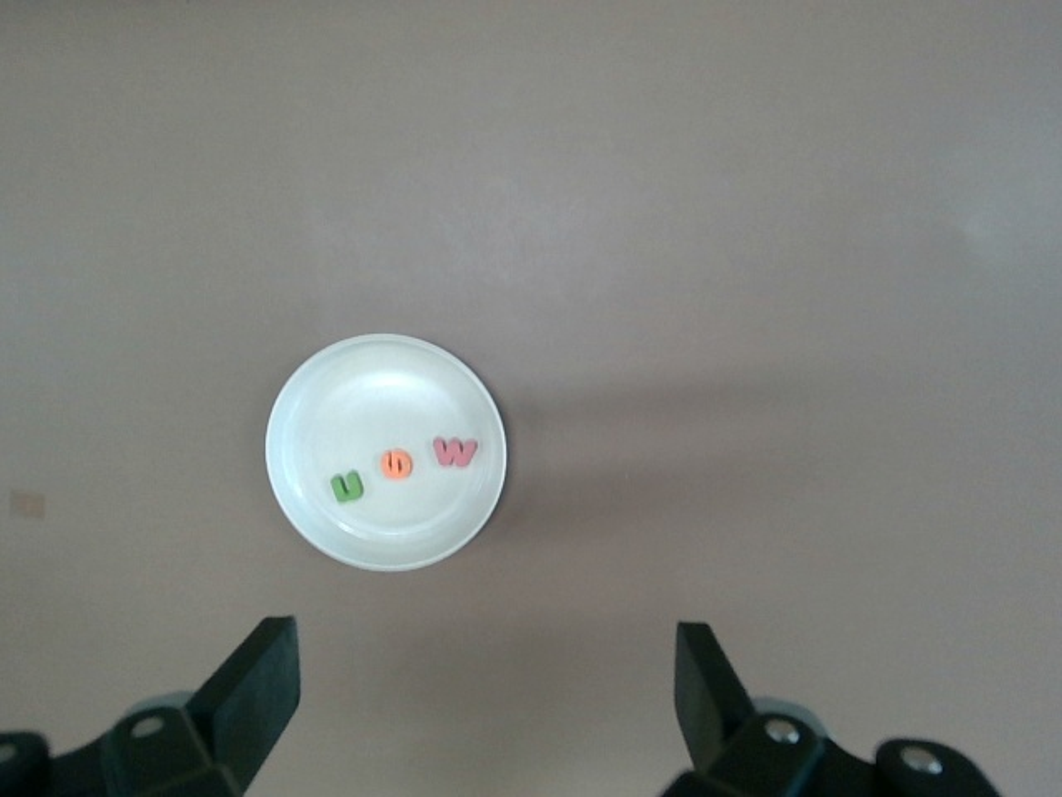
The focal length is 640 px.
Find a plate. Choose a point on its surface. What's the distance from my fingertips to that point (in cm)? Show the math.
Where the fingertips would meet: pixel (492, 635), depth: about 16.4 cm
Plate: pixel (385, 435), depth: about 54.9 cm
Forward = object depth - fingertip depth = 54.9 - 16.4 = 38.5 cm
Right of the fingertips: about -11.7 cm
Down from the fingertips: about -3.0 cm
Straight-line distance = sqrt(forward^2 + right^2 + down^2) = sqrt(38.5^2 + (-11.7)^2 + (-3.0)^2) = 40.4 cm
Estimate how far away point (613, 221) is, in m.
0.531
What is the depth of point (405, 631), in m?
0.577
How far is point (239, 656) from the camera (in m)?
0.129
